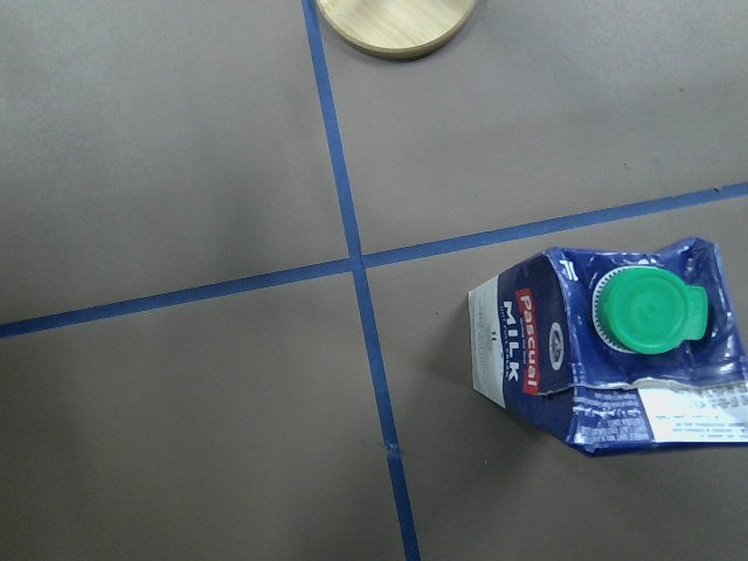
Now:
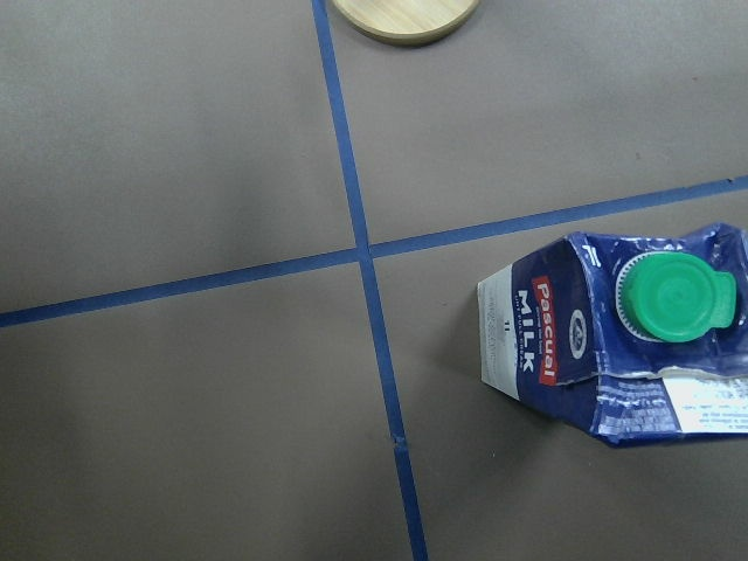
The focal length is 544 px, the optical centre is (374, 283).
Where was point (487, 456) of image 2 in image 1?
[479, 462]
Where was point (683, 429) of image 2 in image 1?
[656, 438]
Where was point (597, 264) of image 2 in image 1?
[574, 279]
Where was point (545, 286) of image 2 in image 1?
[527, 299]
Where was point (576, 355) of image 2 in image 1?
[555, 367]
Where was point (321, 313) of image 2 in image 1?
[316, 323]
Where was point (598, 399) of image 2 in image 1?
[574, 409]
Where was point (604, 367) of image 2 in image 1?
[580, 379]
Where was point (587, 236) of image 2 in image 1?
[564, 251]
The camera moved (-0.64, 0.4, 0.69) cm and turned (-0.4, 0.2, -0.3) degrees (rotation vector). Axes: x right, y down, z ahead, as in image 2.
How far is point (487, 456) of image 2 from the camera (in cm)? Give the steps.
Match in image 1: (479, 462)
Lens distortion: small
With the camera's turn undone = (479, 462) rotated by (0.4, -0.2, 0.3) degrees = (476, 458)
Disparity in x = 476 - 487 = -11 px
Pixels from centre = 476 - 374 = 102 px
Depth = (focal length * move right - pixels from centre * move ahead) / disparity = (544 * (-0.64) - 102 * 0.69) / (-11) = (-348.16 - 70.38) / (-11) = -418.54 / (-11) = 38.0 cm
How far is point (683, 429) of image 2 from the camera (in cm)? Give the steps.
Match in image 1: (656, 438)
Lens distortion: small
With the camera's turn undone = (656, 438) rotated by (0.4, -0.2, 0.3) degrees = (652, 435)
Disparity in x = 652 - 683 = -31 px
Pixels from centre = 652 - 374 = 278 px
Depth = (focal length * move right - pixels from centre * move ahead) / disparity = (544 * (-0.64) - 278 * 0.69) / (-31) = (-348.16 - 191.82) / (-31) = -539.98 / (-31) = 17.4 cm
